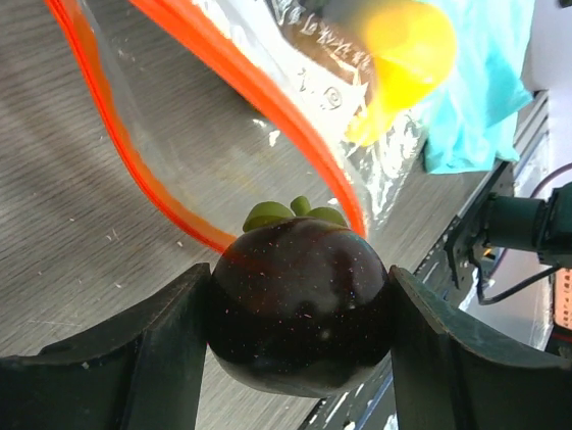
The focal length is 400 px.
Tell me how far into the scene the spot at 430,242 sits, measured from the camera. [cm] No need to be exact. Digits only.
40
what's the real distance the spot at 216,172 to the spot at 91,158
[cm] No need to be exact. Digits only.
6
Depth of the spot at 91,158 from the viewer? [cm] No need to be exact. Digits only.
17
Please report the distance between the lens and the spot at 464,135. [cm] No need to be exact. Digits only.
37
